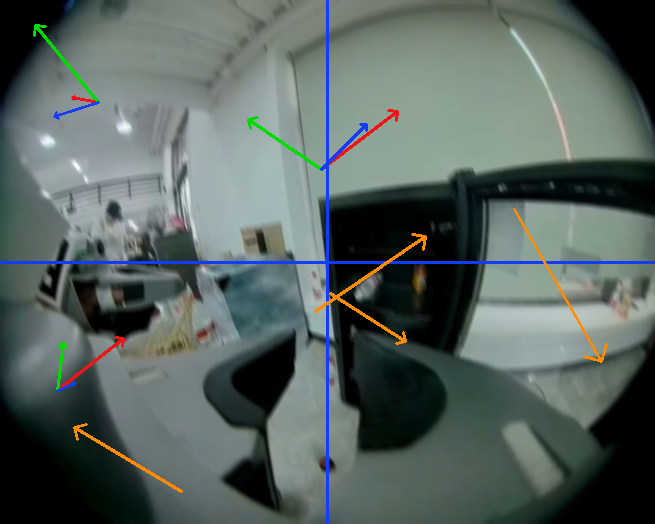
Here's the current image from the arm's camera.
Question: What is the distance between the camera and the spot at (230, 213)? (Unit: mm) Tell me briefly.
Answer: The depth is 1441 mm.

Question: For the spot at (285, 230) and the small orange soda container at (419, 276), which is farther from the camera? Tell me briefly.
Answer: The spot at (285, 230) is the farther one.

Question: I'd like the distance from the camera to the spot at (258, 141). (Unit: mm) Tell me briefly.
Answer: It's about 990 mm away.

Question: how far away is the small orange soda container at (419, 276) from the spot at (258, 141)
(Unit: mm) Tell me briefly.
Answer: Around 1386 mm.

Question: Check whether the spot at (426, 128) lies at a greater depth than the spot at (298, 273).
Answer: No.

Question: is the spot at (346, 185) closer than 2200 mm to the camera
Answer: Yes.

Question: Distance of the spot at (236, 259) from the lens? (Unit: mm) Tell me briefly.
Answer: About 1145 mm from the camera.

